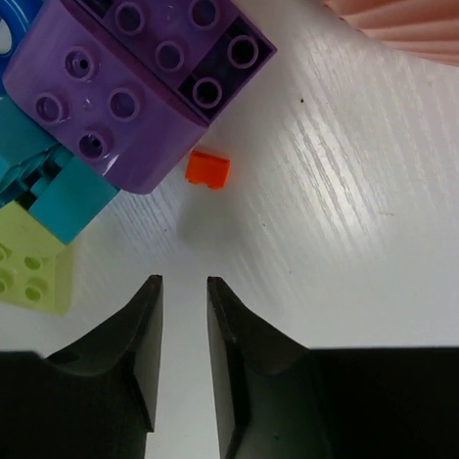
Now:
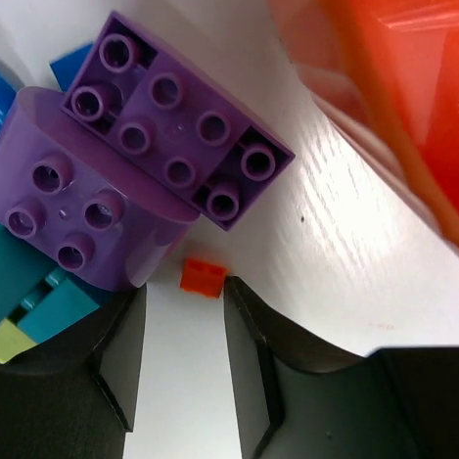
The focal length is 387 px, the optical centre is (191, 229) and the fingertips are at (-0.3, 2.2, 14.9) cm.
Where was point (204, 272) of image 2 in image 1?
[208, 164]
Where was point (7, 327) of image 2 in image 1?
[19, 213]
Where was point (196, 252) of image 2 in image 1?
[200, 145]
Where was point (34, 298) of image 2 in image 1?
[45, 182]
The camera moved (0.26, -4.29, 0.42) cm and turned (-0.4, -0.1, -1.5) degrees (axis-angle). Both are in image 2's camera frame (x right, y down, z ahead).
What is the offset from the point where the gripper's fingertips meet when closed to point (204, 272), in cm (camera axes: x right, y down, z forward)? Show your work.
Match in image 1: (208, 164)
Lens distortion: small
With the camera's turn undone = (208, 164) rotated by (0.4, 0.1, 1.5) degrees = (210, 162)
Shift in y = 162 - 272 = -110 px
Pixels from centre = 162 - 229 = -67 px
Depth = (focal length * move down - pixels from centre * move ahead) / shift = (387 * (-4.29) - (-67) * 0.42) / (-110) = (-1660.23 - (-28.14)) / (-110) = -1632.09 / (-110) = 14.8 cm
Right of the camera = (x - centre x) * depth / focal length = (204 - 191) * 14.8 / 387 = 0.5 cm
Down from the camera = (y - centre y) * depth / focal length = (272 - 229) * 14.8 / 387 = 1.6 cm
Offset = (right, down, depth) - fingertips = (0.5, 1.6, 14.8) - (-0.3, 2.2, 14.9) = (0.8, -0.6, -0.1) cm
Between the fingers? yes
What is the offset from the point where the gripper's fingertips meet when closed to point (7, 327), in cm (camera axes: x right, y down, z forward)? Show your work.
Match in image 1: (19, 213)
Lens distortion: small
With the camera's turn undone = (19, 213) rotated by (0.4, 0.1, 1.5) degrees = (20, 206)
Shift in y = 206 - 327 = -121 px
Pixels from centre = 206 - 229 = -23 px
Depth = (focal length * move down - pixels from centre * move ahead) / shift = (387 * (-4.29) - (-23) * 0.42) / (-121) = (-1660.23 - (-9.66)) / (-121) = -1650.57 / (-121) = 13.6 cm
Right of the camera = (x - centre x) * depth / focal length = (7 - 191) * 13.6 / 387 = -6.5 cm
Down from the camera = (y - centre y) * depth / focal length = (327 - 229) * 13.6 / 387 = 3.4 cm
Offset = (right, down, depth) - fingertips = (-6.5, 3.4, 13.6) - (-0.3, 2.2, 14.9) = (-6.2, 1.2, -1.3) cm
Between the fingers? no
